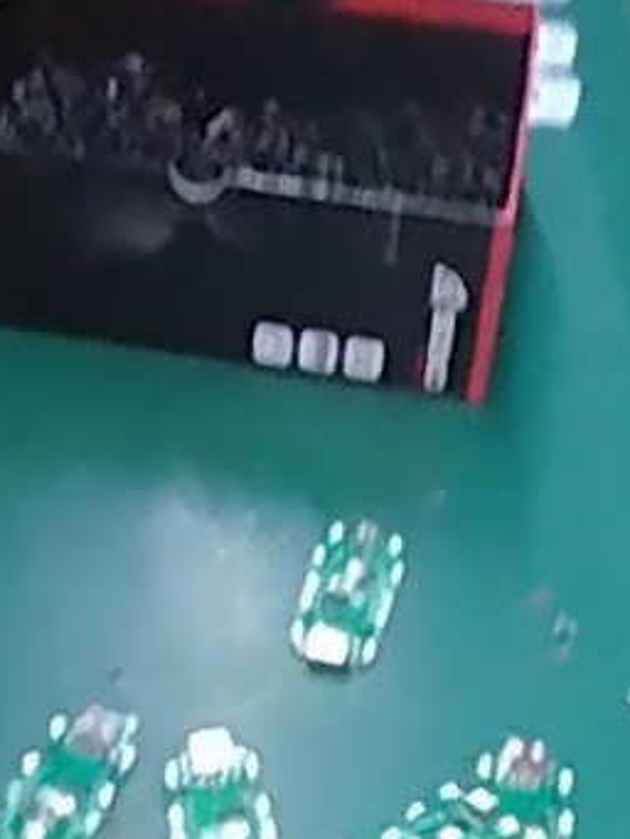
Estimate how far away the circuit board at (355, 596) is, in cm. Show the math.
Endpoints: (371, 520), (324, 672)
True span ~ 5.4 cm
Span in pixels = sqrt((371 - 324)**2 + (672 - 520)**2) = 159 px
Focal length ~ 1640 px
Depth = focal length * true span / span in pixels = 1640 * 5.4 / 159 = 55.7 cm
